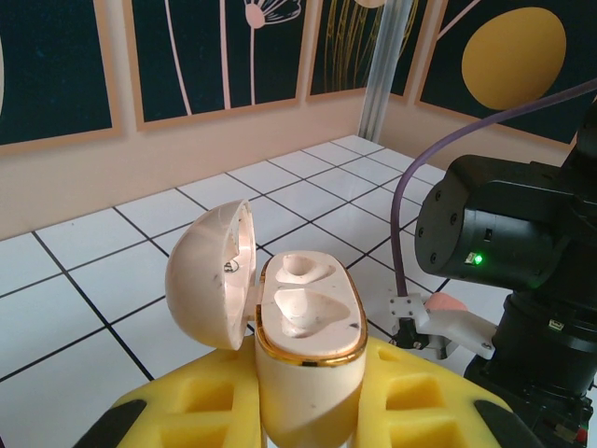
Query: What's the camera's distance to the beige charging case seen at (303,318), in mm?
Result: 78 millimetres
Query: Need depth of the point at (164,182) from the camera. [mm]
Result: 566 millimetres
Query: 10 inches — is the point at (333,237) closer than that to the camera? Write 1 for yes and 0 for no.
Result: 0
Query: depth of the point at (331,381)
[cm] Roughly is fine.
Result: 6 centimetres
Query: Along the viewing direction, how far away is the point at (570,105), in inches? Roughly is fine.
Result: 26 inches
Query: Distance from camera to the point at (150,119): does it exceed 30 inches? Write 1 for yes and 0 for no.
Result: 0
